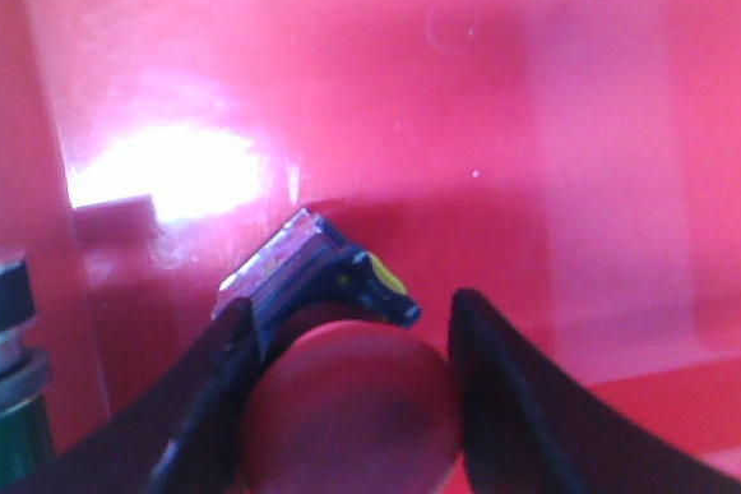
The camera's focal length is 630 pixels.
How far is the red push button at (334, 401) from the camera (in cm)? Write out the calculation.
Physical size ≈ 3.3 cm
Edges: (249, 401), (458, 401)
Apparent size = 458 − 249 = 209 px
Depth = focal length × physical size / apparent size = 630 × 3.3 / 209 = 9.9 cm
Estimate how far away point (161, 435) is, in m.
0.07
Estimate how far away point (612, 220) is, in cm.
18.3
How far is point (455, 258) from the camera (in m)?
0.18
